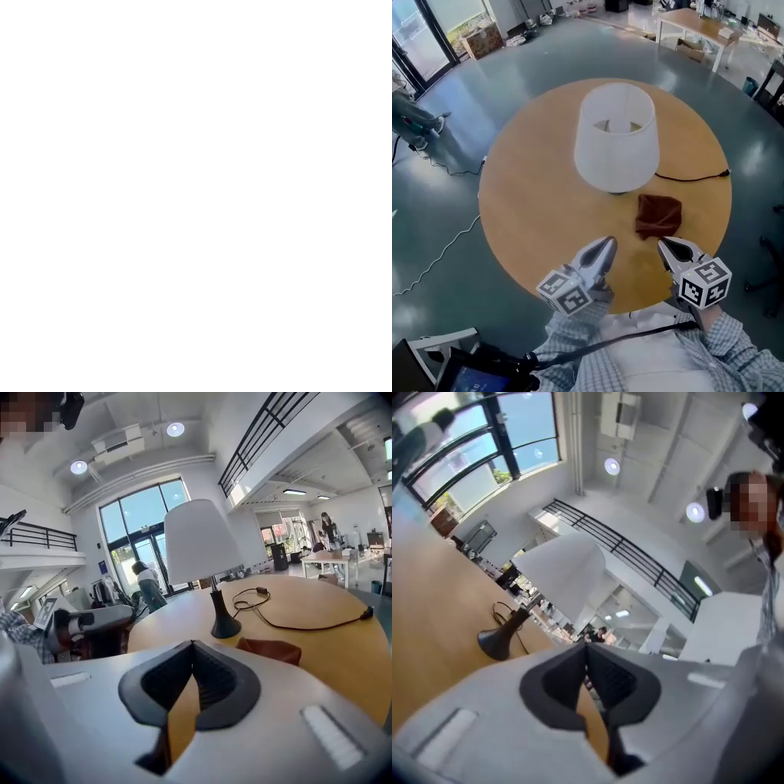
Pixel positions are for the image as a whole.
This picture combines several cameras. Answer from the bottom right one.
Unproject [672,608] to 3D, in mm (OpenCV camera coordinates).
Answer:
(2072, 497, 2472)

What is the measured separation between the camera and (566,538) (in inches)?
8.68

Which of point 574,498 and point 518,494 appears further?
point 574,498

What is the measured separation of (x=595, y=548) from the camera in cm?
24.0

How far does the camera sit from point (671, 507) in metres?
2.961

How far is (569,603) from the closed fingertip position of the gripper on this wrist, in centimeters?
10.4

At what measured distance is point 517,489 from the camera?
231.0 centimetres

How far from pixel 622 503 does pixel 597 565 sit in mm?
4629

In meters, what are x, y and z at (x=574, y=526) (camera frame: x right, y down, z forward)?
(-0.396, -1.908, 3.272)

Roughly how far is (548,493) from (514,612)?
4.449 m

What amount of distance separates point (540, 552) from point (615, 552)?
3072 mm

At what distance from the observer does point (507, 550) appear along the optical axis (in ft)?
11.133

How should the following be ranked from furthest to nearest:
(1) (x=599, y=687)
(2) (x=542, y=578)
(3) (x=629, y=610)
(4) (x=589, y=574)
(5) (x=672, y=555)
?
1. (3) (x=629, y=610)
2. (5) (x=672, y=555)
3. (4) (x=589, y=574)
4. (2) (x=542, y=578)
5. (1) (x=599, y=687)

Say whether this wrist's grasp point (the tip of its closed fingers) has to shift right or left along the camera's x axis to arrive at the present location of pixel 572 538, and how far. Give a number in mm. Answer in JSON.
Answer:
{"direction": "left", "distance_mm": 32}

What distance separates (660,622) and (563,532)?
134.05 inches

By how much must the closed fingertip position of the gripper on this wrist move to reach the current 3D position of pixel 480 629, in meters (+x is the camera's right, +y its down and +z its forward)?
(-0.263, 0.052, 0.096)

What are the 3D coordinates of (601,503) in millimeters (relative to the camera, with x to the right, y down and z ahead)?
(515, -3023, 3556)

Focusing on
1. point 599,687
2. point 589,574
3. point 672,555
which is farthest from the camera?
point 672,555

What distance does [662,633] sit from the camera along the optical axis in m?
1.759

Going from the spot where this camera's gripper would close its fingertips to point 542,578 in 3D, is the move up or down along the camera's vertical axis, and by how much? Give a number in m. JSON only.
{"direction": "up", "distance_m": 0.068}

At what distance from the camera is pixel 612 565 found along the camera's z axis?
9.055ft

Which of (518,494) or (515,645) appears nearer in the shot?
(515,645)

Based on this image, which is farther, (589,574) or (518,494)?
(518,494)

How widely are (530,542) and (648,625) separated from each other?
5.309m

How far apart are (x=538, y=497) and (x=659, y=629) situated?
16.813 ft

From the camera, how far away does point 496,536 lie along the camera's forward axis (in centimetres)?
272.5

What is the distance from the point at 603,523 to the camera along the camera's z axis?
325.1cm
